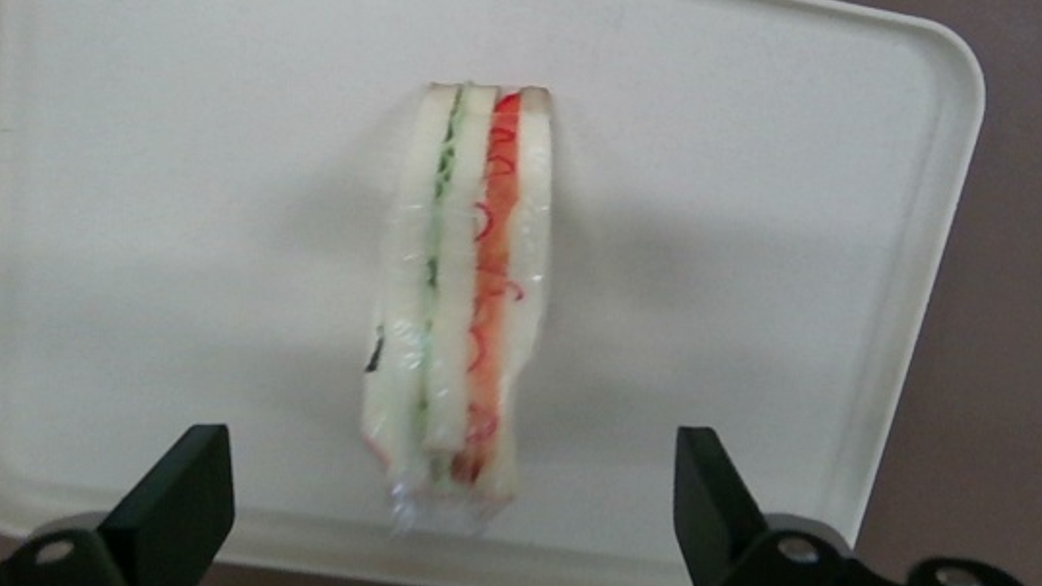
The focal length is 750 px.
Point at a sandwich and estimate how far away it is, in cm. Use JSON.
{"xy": [462, 301], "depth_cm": 22.9}
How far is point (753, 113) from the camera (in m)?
0.29
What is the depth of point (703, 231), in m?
0.30
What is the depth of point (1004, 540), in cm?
33.9
